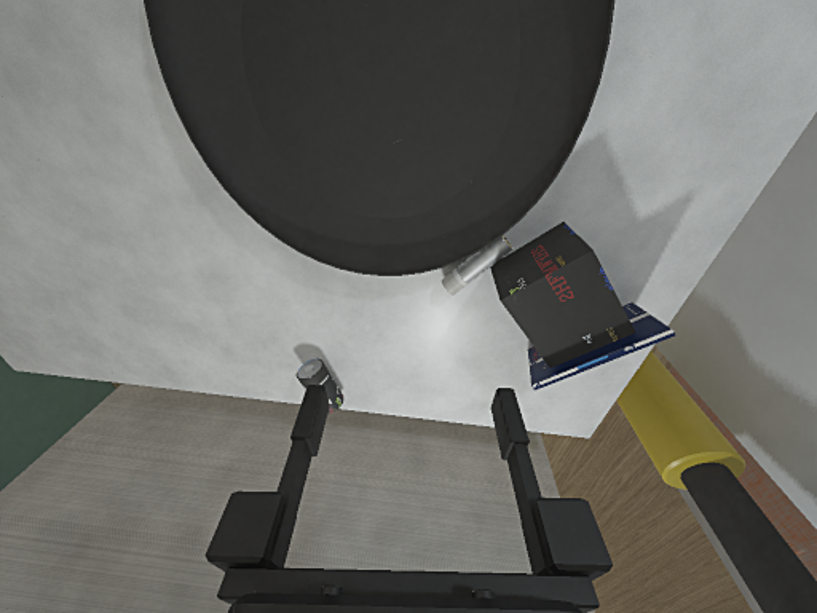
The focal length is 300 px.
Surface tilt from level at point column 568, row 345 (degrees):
0 degrees
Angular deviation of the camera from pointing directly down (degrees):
34 degrees
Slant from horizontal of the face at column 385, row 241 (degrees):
20 degrees
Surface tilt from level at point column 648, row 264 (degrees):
0 degrees
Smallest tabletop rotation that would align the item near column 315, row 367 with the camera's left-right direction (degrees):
73 degrees
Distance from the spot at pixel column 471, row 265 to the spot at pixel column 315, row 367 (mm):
210 mm
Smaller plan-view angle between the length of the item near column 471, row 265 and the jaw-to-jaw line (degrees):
47 degrees
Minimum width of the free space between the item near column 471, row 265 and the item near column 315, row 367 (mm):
170 mm
